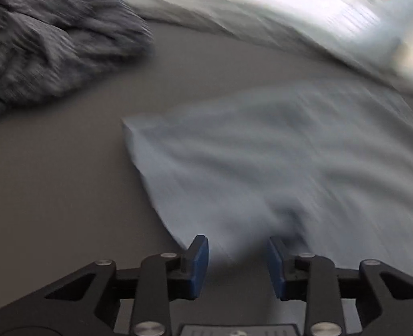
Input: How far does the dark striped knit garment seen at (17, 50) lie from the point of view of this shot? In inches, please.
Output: The depth is 13.0 in.
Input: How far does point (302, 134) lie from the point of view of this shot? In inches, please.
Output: The depth is 14.2 in.
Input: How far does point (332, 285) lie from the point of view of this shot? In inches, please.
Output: The depth is 3.1 in.
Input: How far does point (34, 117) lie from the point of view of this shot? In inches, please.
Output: The depth is 13.2 in.
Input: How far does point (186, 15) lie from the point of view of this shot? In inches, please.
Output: The depth is 17.9 in.
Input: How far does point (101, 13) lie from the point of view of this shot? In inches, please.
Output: The depth is 17.0 in.
